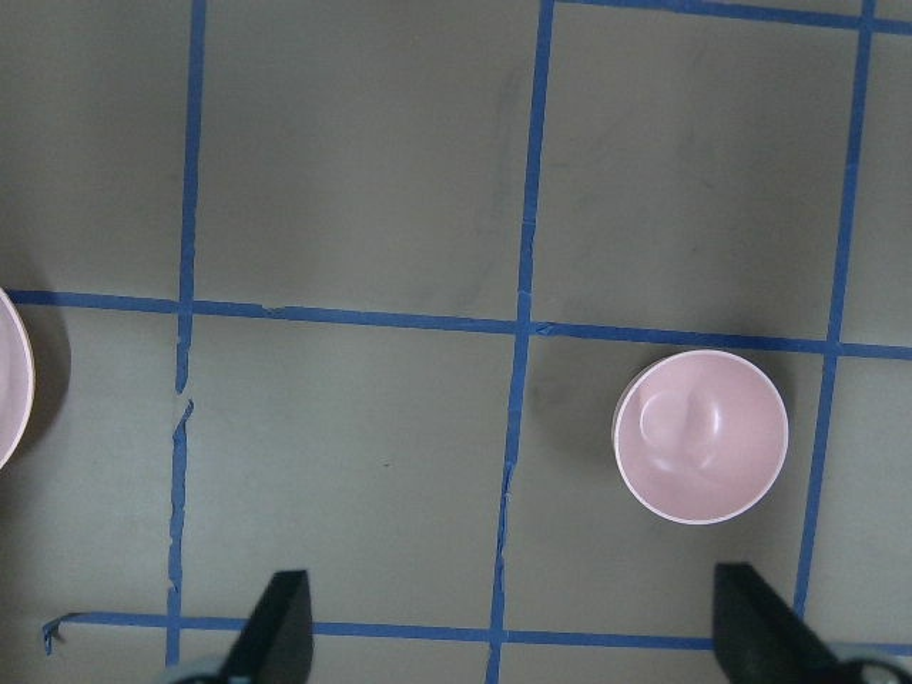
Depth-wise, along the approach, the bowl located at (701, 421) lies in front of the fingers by three hundred thirty-three millimetres.
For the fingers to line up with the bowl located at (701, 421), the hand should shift one hundred sixty-six millimetres right.
